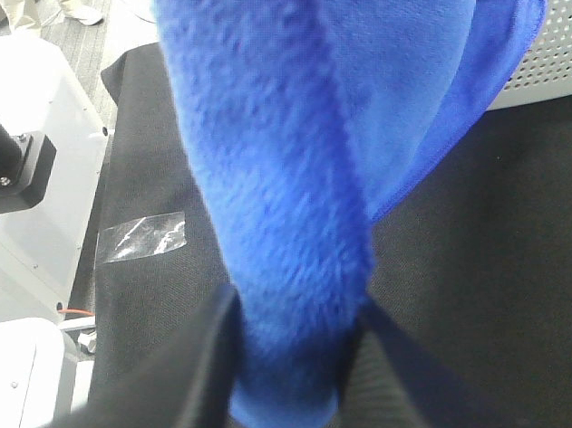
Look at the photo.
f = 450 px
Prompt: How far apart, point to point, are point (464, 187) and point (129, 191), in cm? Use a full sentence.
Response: distance from point (464, 187) to point (129, 191) is roughly 31.5 centimetres

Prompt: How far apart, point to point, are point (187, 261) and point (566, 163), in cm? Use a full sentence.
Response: distance from point (187, 261) to point (566, 163) is roughly 33.7 centimetres

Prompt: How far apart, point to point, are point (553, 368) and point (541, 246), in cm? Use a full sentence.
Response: distance from point (553, 368) to point (541, 246) is roughly 9.2 centimetres

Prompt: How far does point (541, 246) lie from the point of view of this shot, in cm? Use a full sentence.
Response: The distance between the lens and point (541, 246) is 35.3 centimetres.

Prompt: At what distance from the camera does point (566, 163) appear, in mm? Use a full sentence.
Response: The distance from the camera to point (566, 163) is 389 millimetres.

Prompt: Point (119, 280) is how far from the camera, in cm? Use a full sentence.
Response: Point (119, 280) appears at a camera distance of 40.2 centimetres.

